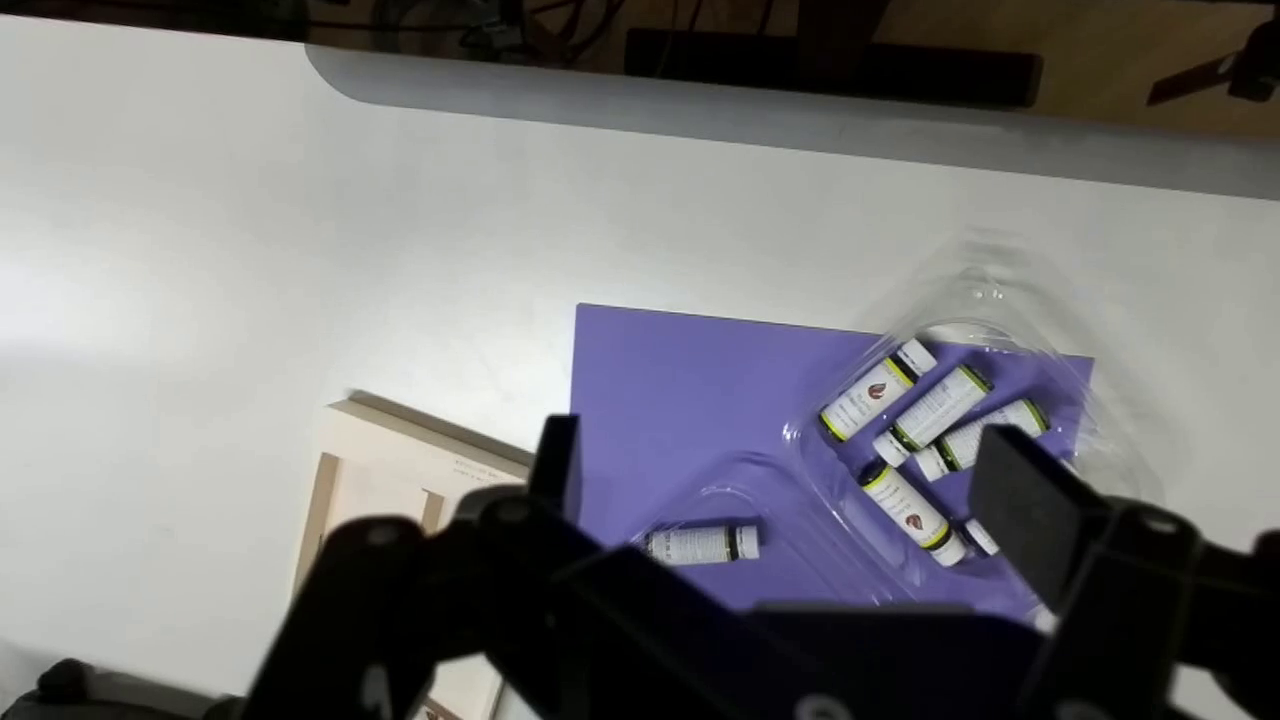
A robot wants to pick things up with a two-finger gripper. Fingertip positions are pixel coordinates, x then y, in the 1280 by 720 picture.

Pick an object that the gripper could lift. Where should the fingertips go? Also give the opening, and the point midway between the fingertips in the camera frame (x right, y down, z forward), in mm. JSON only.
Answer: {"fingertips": [[701, 510], [710, 565]], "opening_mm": 42, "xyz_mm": [44, 123, 516]}

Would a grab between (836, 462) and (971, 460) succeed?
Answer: Yes

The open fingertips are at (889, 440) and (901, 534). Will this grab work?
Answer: No

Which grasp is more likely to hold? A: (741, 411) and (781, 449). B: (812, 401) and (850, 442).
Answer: B

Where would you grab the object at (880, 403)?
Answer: [[815, 425], [932, 343]]

